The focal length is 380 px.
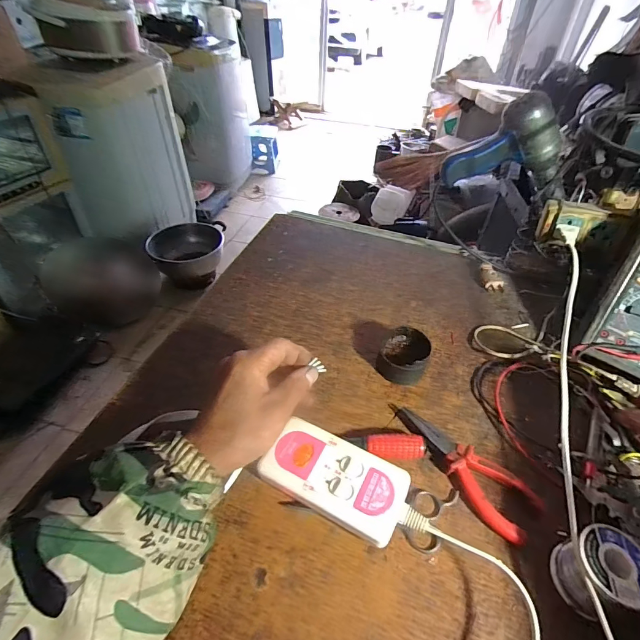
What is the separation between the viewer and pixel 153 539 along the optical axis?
0.248 m

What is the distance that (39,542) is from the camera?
236mm

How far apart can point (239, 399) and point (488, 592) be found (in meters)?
0.250

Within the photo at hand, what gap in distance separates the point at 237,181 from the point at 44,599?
2.250 m

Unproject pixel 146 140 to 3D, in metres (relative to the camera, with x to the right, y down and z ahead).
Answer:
(-0.684, -0.717, 1.484)

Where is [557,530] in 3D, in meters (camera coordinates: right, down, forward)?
(0.209, 0.184, 0.333)

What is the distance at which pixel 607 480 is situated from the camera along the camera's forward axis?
1.180 feet

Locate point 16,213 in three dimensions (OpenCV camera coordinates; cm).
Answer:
(-89.2, -31.9, 113.3)

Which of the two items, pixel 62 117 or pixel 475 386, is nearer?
pixel 475 386

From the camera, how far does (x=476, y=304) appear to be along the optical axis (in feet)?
1.781

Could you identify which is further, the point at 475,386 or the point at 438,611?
the point at 475,386

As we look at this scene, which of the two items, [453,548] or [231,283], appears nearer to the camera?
[453,548]

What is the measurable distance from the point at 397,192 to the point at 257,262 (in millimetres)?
1467

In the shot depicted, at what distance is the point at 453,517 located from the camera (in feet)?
1.118

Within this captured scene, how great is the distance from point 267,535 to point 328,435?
0.093 m

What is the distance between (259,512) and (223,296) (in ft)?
0.944

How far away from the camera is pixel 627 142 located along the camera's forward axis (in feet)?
1.438

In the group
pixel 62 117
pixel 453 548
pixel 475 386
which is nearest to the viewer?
pixel 453 548

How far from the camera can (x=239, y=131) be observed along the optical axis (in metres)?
2.111

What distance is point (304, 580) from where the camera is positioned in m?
0.308

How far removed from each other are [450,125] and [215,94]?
4.735ft

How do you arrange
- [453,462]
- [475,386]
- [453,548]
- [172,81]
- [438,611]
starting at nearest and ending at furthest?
[438,611] → [453,548] → [453,462] → [475,386] → [172,81]

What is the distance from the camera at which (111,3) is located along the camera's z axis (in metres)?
1.326
